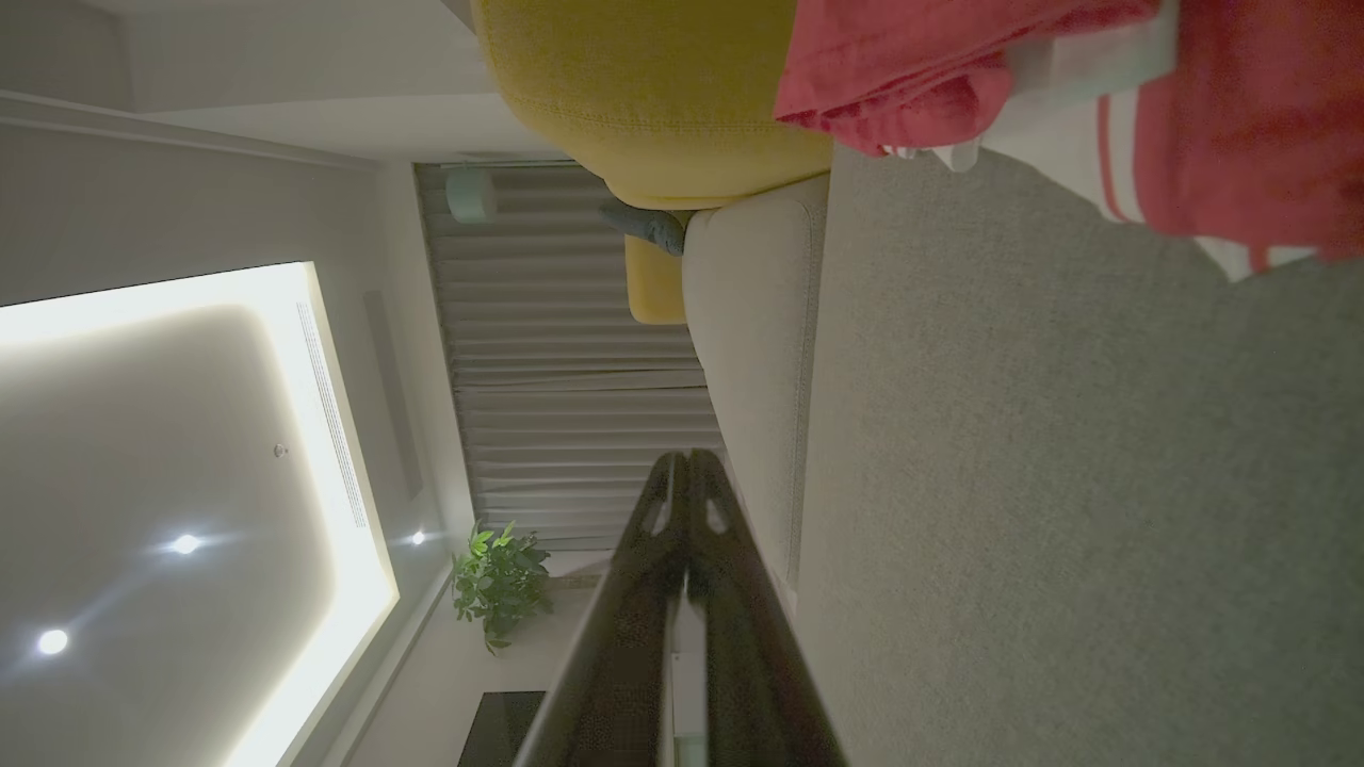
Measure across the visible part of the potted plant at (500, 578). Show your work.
Actual size ≈ 68.0 cm
Opposite edges: (457, 614), (538, 548)
Size in the image = √((538 - 457)² + (614 - 548)²) = 104 px
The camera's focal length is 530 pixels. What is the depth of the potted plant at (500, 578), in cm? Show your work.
Distance = focal length × actual size / size in the image = 530 × 68.0 / 104 = 346.5 cm
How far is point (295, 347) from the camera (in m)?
2.559
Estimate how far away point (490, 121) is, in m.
2.047
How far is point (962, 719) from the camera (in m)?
0.205
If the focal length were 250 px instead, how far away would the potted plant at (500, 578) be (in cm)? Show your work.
Distance = focal length × actual size / size in the image = 250 × 68.0 / 104 = 163.5 cm
